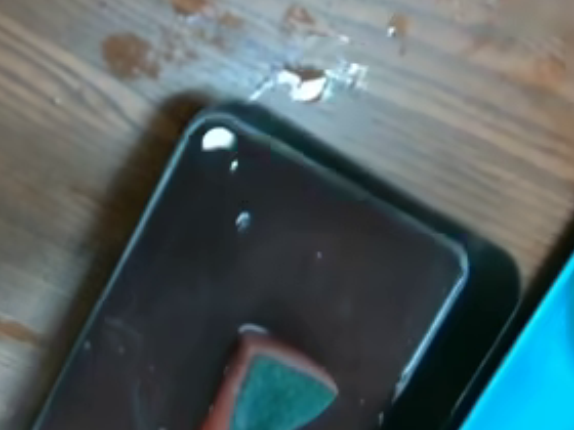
Straight-line distance, the black rectangular tray located at [113, 316] to the surface at [562, 99]? [centimeters] Number only.
Answer:
25.7
Could you estimate how far the black rectangular tray located at [113, 316] is from the camera? [centimeters] Number only.
Answer:
31.1
How much more remote from the camera is the surface at [562, 99] than the surface at [136, 295]? [centimeters] Number only.
Answer:
5.4
